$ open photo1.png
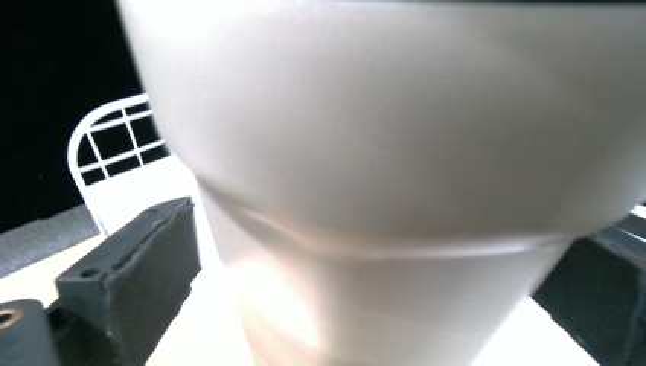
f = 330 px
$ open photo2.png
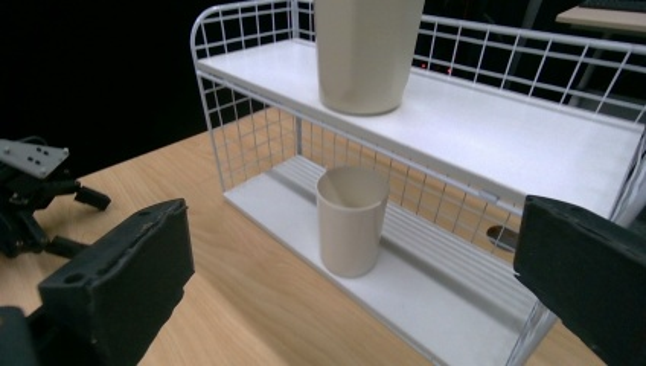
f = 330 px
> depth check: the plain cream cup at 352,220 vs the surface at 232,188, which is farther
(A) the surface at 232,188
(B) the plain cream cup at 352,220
A
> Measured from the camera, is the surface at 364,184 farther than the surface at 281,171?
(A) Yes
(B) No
B
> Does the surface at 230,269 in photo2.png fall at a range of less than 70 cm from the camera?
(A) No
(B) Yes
B
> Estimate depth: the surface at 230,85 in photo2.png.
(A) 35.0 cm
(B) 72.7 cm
A
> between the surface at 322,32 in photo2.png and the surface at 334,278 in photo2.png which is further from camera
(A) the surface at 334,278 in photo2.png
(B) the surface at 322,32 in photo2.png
A
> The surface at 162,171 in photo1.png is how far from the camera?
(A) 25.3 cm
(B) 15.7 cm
A
